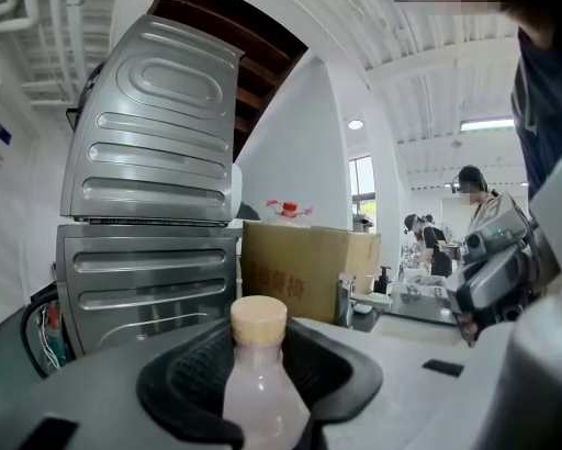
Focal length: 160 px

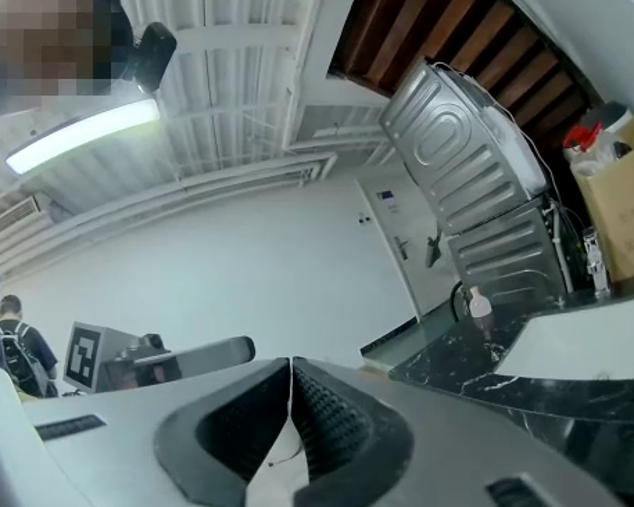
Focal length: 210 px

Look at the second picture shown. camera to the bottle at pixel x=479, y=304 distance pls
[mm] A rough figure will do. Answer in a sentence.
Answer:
The distance from the camera to the bottle at pixel x=479, y=304 is 682mm.
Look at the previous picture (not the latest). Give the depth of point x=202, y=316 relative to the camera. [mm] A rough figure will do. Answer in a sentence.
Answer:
By my estimate, point x=202, y=316 is 424mm from the camera.
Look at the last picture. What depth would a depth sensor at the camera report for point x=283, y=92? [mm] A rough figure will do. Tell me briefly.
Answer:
Point x=283, y=92 is at a depth of 1618mm.
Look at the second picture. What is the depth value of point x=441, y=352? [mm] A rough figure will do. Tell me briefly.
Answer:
Point x=441, y=352 has a depth from the camera of 572mm.
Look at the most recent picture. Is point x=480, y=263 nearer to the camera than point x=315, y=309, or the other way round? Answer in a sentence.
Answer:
Checking point x=315, y=309 against point x=480, y=263, the one with less depth is point x=480, y=263.
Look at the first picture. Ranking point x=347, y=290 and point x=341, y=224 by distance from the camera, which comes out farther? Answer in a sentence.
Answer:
In terms of distance to the camera, between point x=347, y=290 and point x=341, y=224 the larger belongs to point x=341, y=224.
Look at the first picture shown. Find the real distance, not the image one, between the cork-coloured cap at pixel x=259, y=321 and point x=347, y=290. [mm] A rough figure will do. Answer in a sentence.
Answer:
Measured in 3D, the distance from the cork-coloured cap at pixel x=259, y=321 to point x=347, y=290 is 425mm.
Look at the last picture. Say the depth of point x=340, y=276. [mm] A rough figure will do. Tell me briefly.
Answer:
The image puts point x=340, y=276 at a depth of 2424mm.
